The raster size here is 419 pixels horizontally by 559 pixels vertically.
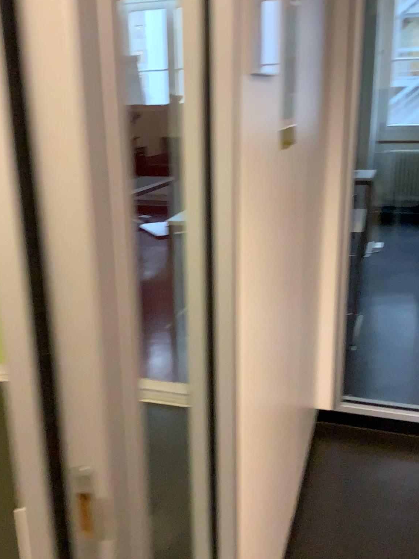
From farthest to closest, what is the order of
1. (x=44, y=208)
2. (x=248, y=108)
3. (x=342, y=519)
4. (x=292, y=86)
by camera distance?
(x=342, y=519) → (x=292, y=86) → (x=248, y=108) → (x=44, y=208)

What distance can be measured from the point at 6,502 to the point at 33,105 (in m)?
2.12

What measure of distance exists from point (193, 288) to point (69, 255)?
490 millimetres

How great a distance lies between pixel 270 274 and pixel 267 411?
38cm

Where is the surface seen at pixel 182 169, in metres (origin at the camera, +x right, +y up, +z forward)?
(-0.04, 0.17, 0.92)

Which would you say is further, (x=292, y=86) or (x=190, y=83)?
(x=292, y=86)

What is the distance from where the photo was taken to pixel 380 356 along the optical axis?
11.5 ft

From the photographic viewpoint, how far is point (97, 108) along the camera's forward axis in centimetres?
46

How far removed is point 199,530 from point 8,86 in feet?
3.12

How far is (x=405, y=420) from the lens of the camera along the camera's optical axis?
2648mm

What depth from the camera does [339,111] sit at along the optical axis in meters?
2.38

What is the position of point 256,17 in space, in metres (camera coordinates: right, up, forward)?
(0.08, 0.42, 0.94)

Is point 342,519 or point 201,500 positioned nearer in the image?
point 201,500

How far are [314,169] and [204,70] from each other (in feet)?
5.14

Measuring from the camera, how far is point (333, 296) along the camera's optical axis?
2.64 m

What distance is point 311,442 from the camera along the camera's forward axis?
266cm

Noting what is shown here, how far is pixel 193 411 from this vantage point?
102cm

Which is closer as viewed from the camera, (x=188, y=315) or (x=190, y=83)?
(x=190, y=83)

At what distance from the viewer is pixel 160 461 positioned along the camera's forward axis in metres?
2.13

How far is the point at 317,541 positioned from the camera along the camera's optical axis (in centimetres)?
202

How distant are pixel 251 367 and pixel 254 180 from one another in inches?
15.6

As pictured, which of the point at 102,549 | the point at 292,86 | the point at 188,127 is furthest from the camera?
the point at 292,86

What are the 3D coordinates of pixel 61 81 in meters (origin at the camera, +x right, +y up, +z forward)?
(-0.12, 0.16, 0.46)
